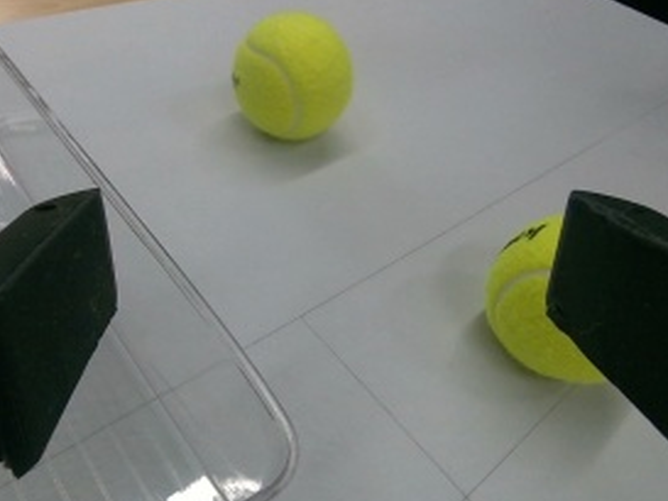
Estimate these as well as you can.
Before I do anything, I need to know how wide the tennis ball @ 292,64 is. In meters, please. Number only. 0.061
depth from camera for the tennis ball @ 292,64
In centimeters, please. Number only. 26.3
